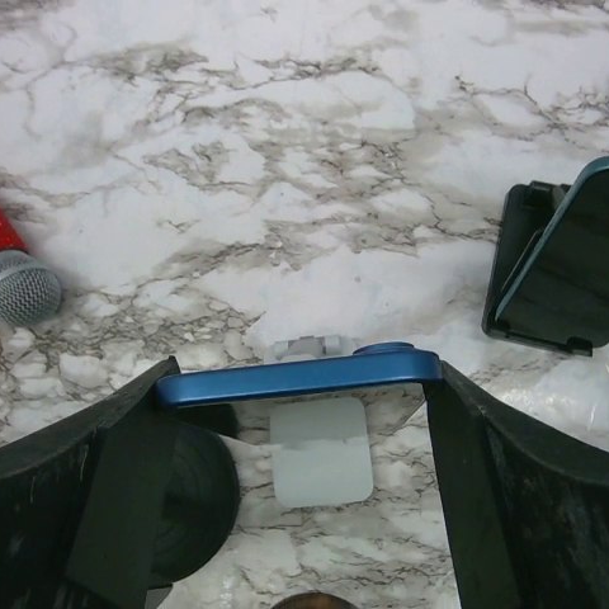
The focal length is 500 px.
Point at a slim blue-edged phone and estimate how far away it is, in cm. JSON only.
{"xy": [296, 376], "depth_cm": 11.7}
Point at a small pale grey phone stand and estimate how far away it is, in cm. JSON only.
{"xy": [321, 463], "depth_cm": 33.3}
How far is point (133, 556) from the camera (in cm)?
10.9
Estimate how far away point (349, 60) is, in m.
0.403
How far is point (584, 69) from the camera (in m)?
0.385
